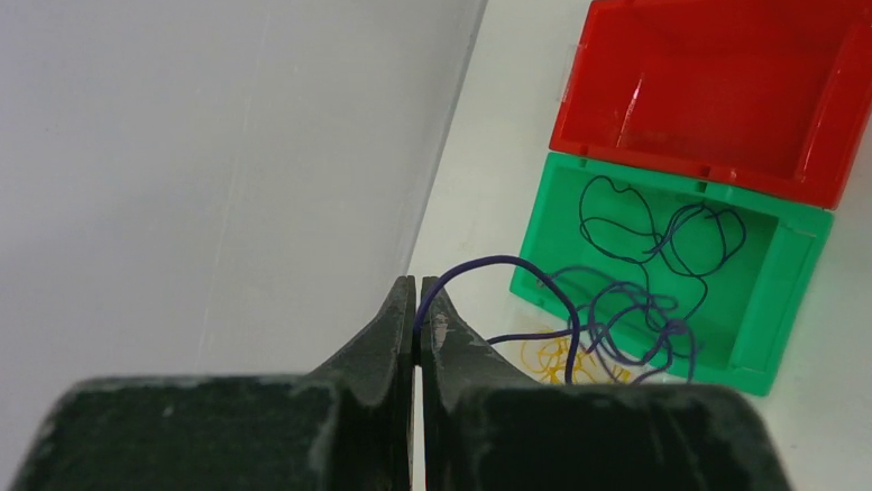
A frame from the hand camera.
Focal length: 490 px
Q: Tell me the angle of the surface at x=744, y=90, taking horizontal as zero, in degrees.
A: 1 deg
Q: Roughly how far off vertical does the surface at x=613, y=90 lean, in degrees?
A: 2 deg
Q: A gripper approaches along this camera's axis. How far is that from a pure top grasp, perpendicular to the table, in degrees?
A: 50 deg
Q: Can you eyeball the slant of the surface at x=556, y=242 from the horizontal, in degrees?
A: 82 deg
